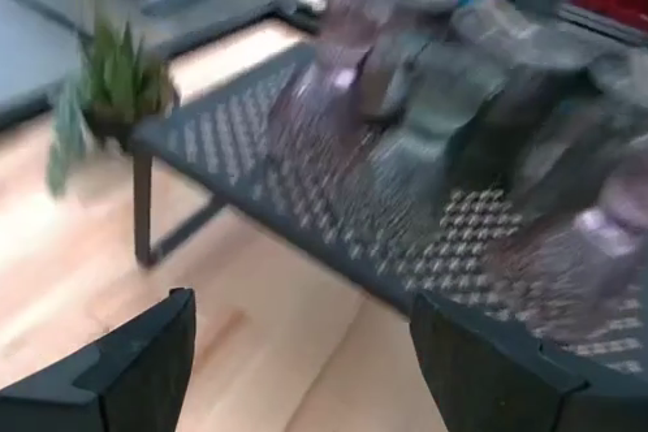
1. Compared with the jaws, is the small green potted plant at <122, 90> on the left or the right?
Left, no doubt.
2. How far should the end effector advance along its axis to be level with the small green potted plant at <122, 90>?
Close to 11.8in.
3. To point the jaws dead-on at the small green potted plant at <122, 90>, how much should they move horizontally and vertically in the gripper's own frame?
It's 5.6in left and 2.0in up in the gripper's frame.
